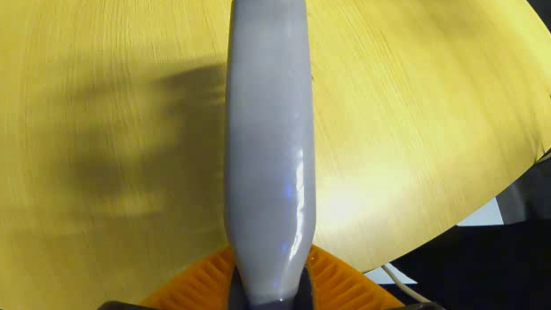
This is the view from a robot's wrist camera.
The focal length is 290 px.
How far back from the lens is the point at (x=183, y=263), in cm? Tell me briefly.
Relative to the camera, the point at (x=183, y=263) sits at a depth of 19 cm.
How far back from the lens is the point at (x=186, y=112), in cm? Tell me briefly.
Relative to the camera, the point at (x=186, y=112) sits at a depth of 21 cm.
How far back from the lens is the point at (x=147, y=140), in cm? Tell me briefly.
Relative to the camera, the point at (x=147, y=140) sits at a depth of 20 cm.
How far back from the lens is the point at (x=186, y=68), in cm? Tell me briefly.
Relative to the camera, the point at (x=186, y=68) sits at a depth of 22 cm.
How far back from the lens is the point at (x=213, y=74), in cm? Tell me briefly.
Relative to the camera, the point at (x=213, y=74) sits at a depth of 22 cm.
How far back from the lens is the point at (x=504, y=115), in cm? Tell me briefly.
Relative to the camera, the point at (x=504, y=115) sits at a depth of 26 cm.
